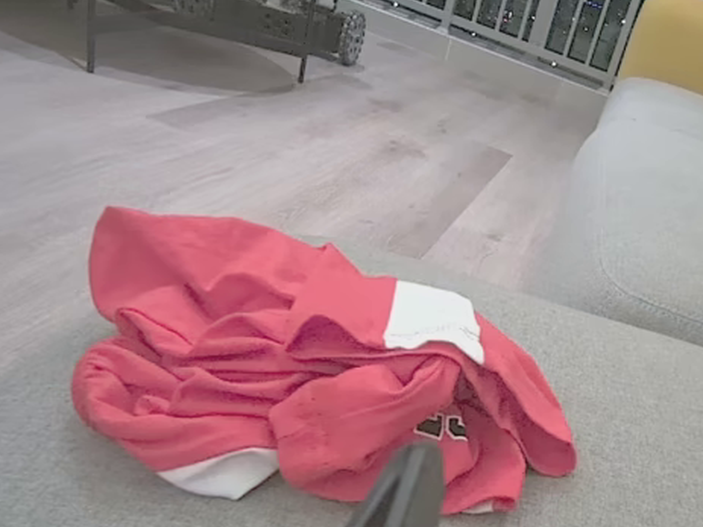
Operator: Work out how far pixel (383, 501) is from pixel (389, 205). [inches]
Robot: approx. 68.7 in
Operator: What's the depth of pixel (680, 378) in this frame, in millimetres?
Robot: approx. 432 mm
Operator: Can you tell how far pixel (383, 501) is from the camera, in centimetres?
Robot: approx. 9.2 cm
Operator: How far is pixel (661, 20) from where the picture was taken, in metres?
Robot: approx. 2.810 m
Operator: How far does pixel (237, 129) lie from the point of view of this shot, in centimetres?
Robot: approx. 205.9 cm
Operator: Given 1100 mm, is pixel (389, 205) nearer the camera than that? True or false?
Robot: false
